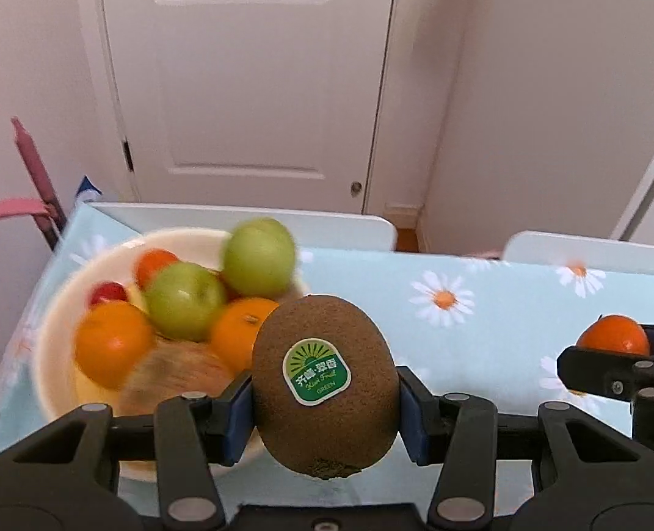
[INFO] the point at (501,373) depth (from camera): 32 cm
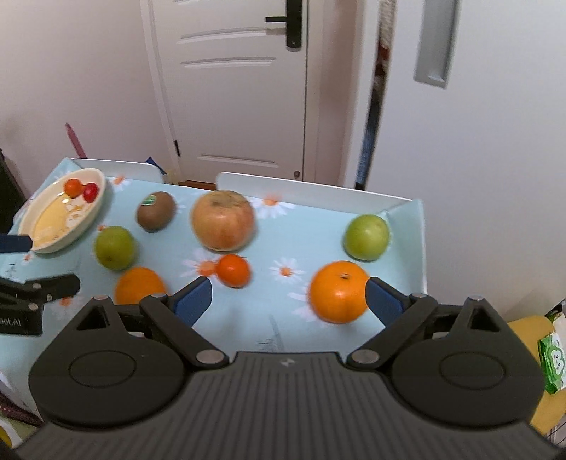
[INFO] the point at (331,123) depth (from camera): 117 cm
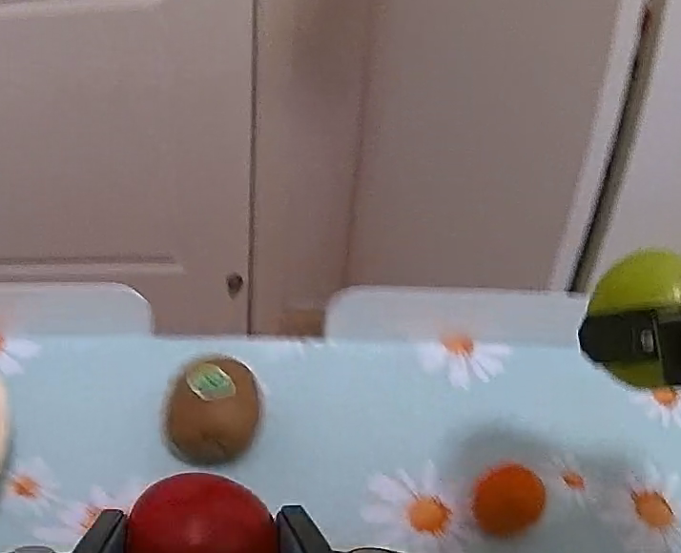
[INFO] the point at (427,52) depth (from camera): 86 cm
